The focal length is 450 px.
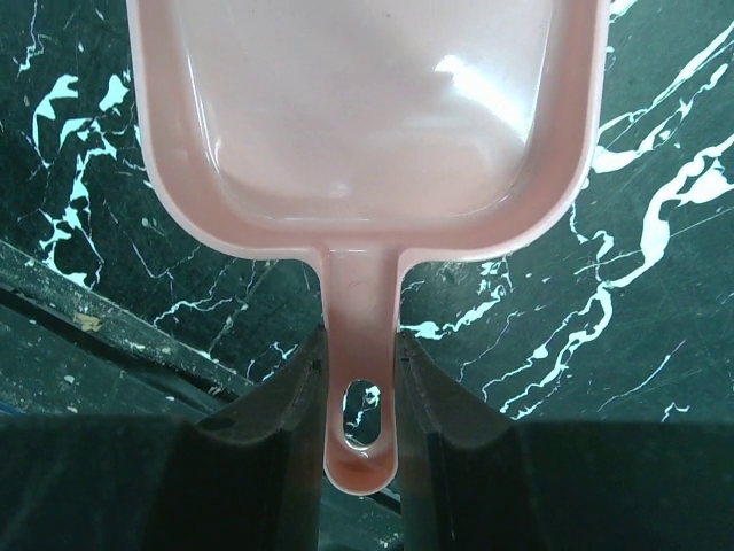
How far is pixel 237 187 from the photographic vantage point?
16.6 centimetres

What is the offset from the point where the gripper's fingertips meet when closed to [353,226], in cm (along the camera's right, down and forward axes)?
(-0.4, -3.9, 1.6)

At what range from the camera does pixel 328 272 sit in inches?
5.68

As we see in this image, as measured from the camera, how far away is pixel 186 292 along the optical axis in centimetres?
20.6

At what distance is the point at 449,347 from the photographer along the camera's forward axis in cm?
21.6

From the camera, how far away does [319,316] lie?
211 millimetres

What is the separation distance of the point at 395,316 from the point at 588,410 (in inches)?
5.86

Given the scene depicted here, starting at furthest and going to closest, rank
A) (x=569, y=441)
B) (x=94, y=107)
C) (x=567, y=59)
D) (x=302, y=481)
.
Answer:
(x=94, y=107)
(x=567, y=59)
(x=302, y=481)
(x=569, y=441)

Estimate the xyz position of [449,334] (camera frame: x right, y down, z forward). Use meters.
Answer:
(0.038, 0.026, 0.213)

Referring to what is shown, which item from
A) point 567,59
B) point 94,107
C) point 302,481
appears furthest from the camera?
point 94,107

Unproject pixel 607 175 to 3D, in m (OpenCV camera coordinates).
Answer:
(0.096, -0.042, 0.178)

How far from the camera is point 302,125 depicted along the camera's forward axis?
0.161m

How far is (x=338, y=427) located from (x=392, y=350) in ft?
0.099

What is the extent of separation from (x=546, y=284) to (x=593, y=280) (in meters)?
0.021

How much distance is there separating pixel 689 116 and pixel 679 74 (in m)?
0.017

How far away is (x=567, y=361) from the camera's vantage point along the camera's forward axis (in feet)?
0.717

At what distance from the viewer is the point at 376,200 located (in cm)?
16.6

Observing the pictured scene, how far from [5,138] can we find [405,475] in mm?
198

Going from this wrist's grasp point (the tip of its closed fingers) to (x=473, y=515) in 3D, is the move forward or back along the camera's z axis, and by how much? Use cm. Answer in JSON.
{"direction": "back", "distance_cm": 9.5}

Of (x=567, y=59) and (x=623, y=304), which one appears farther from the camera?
(x=623, y=304)

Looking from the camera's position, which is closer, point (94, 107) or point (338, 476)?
point (338, 476)

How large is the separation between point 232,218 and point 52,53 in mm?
91

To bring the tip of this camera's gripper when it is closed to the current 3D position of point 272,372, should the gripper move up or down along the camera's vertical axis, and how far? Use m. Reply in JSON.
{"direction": "down", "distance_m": 0.027}

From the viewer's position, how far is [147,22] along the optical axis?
141mm

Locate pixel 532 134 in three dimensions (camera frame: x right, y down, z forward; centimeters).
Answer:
(5.8, -5.1, 15.6)

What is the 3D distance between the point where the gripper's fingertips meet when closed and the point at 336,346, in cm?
0.9

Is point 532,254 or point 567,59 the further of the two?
point 532,254
